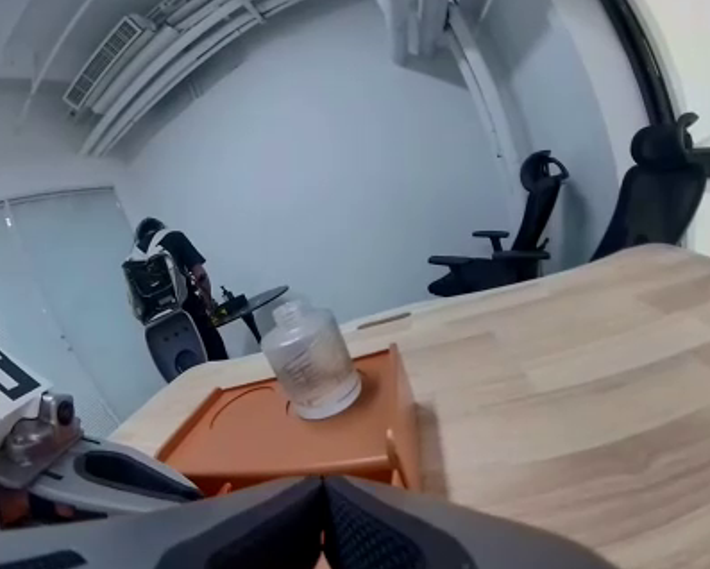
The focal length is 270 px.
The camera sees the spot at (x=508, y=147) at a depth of 1.42m.
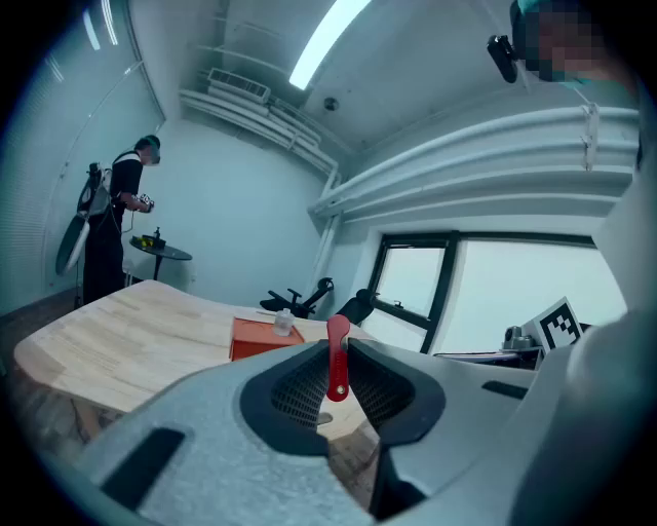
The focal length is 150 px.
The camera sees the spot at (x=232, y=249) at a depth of 2.00m.
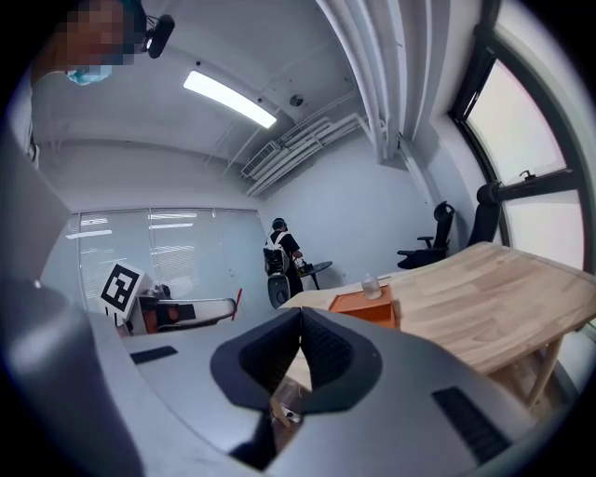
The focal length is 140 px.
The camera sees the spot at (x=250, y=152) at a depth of 2.65m.
